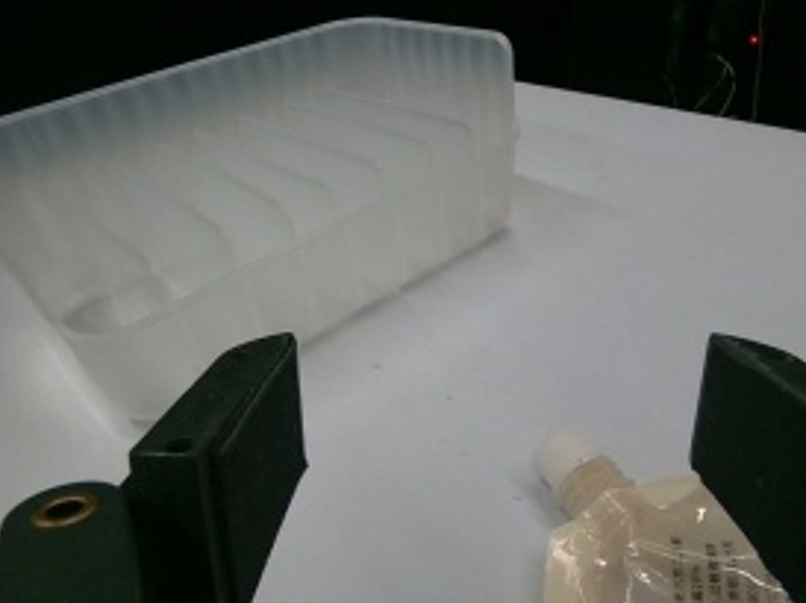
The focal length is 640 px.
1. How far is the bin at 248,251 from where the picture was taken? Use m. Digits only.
0.232
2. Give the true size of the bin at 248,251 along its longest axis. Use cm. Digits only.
25.3
